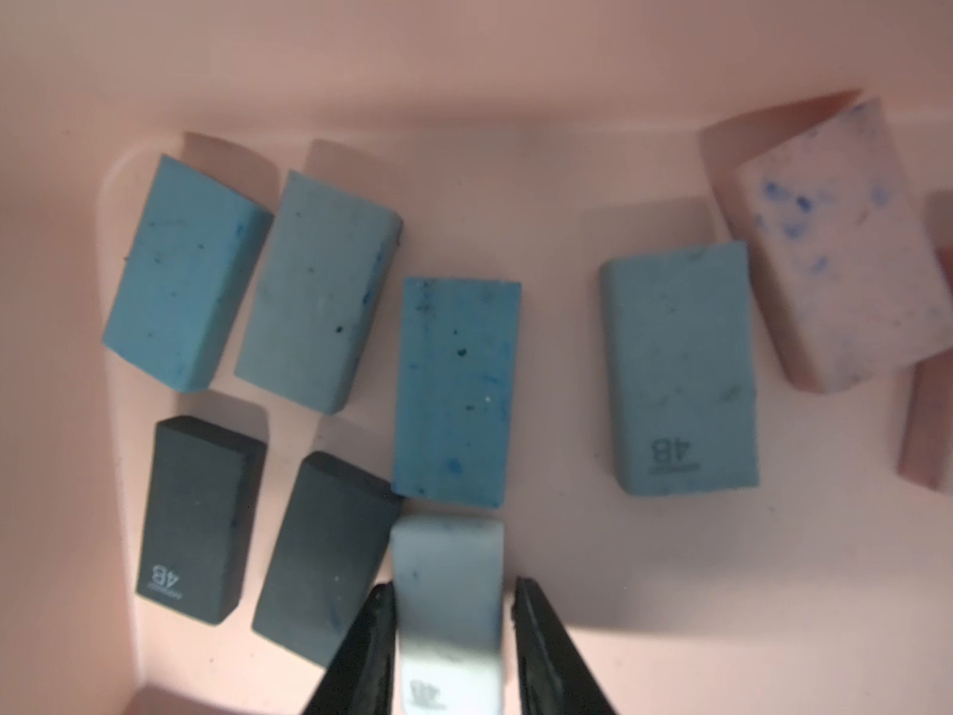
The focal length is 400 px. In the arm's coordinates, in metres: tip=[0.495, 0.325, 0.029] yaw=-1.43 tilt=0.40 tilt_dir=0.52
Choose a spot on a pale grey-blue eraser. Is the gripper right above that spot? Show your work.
Pale grey-blue eraser: pixel (449, 556)
Spot straight below the gripper: (445, 597)
Error right in the image ≈ 0.002 m
Error up in the image ≈ 0.012 m
Image right, in the arm's axes = (cos(yaw), sin(yaw)) = (cos(-1.43), sin(-1.43)) = (0.140, -0.990)
Image up, in the arm's axes = (-sin(yaw), cos(yaw)) = (0.990, 0.140)
Move = error right · image right + error up · image up = 0.002 · (0.140, -0.990) + 0.012 · (0.990, 0.140) = (0.012, 0.000) m
New position = tip + move = (0.495, 0.325) + (0.012, 0.000) = (0.507, 0.325) m
Distance to move = √(0.012² + 0.000²) = 0.012 m
Lined up (within 0.02 m)? 0.012 < 0.02, so yes
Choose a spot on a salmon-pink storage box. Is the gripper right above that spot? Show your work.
Salmon-pink storage box: pixel (672, 587)
Spot straight below the gripper: (445, 597)
Error right in the image ≈ 0.053 m
Error up in the image ≈ 0.002 m
Image right, in the arm's axes = (cos(yaw), sin(yaw)) = (cos(-1.43), sin(-1.43)) = (0.140, -0.990)
Image up, in the arm's axes = (-sin(yaw), cos(yaw)) = (0.990, 0.140)
Move = error right · image right + error up · image up = 0.053 · (0.140, -0.990) + 0.002 · (0.990, 0.140) = (0.009, -0.052) m
New position = tip + move = (0.495, 0.325) + (0.009, -0.052) = (0.504, 0.273) m
Distance to move = √(0.009² + (-0.052)²) = 0.053 m
Lined up (within 0.02 m)? 0.053 ≥ 0.02, so no
